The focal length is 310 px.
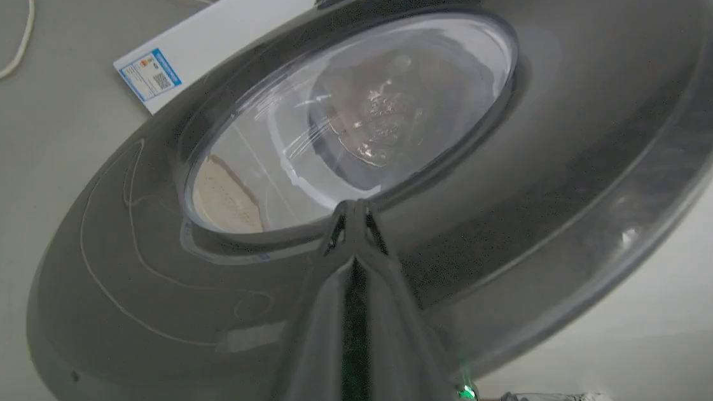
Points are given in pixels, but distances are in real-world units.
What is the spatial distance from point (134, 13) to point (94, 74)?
189mm

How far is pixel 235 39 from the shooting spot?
0.51 meters

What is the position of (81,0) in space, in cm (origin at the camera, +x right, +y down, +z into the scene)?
(-50.2, -36.4, 52.9)

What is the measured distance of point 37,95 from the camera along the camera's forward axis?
45.5 cm

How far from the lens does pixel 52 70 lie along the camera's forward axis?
47.7cm

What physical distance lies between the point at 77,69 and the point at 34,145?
0.16 metres

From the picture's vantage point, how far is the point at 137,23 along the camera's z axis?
0.62m

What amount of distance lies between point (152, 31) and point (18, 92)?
31.1cm

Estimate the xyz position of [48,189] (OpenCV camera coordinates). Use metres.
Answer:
(-0.466, -0.015, 0.455)

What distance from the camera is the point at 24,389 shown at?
1.303ft

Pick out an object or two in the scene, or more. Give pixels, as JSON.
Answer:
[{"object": "washing machine door", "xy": [591, 159]}]

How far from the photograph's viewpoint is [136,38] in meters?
0.62

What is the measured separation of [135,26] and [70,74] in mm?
192

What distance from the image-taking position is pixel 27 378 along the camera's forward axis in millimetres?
405

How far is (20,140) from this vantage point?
43.1cm
